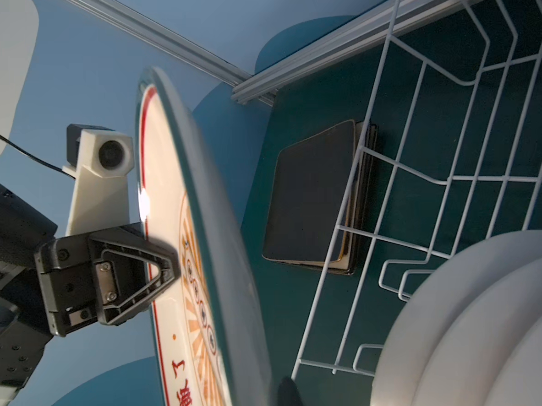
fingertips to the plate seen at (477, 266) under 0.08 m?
no
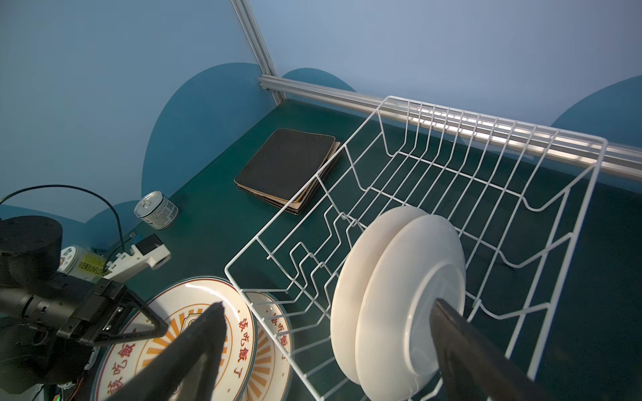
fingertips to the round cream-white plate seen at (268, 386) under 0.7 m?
yes
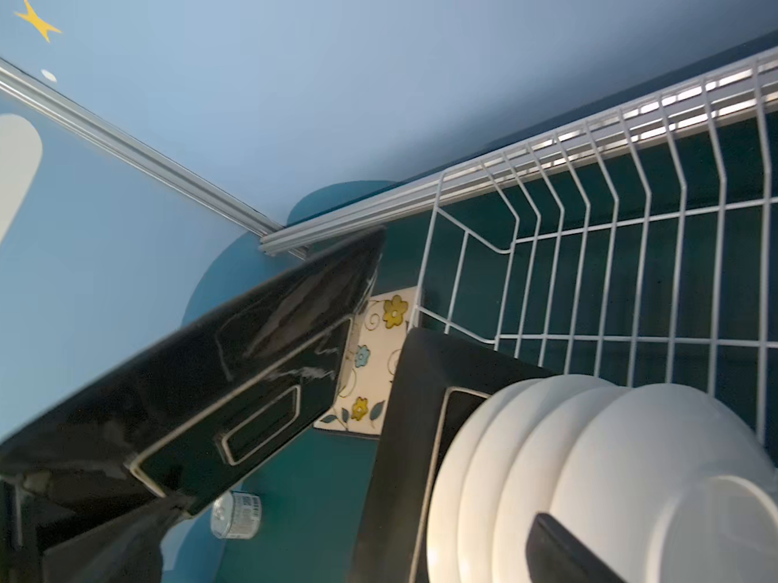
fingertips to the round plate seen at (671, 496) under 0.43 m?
yes
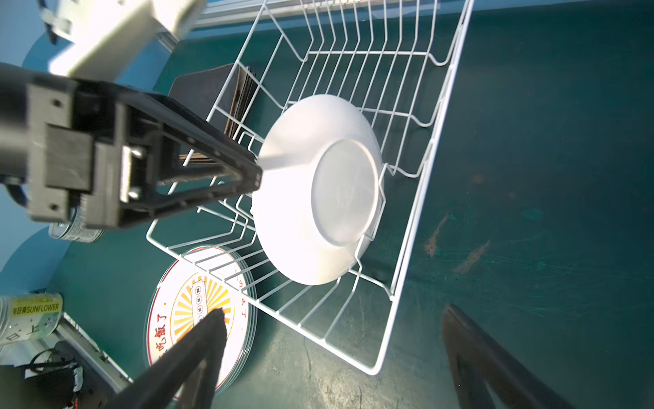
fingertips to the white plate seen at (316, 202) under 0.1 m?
no
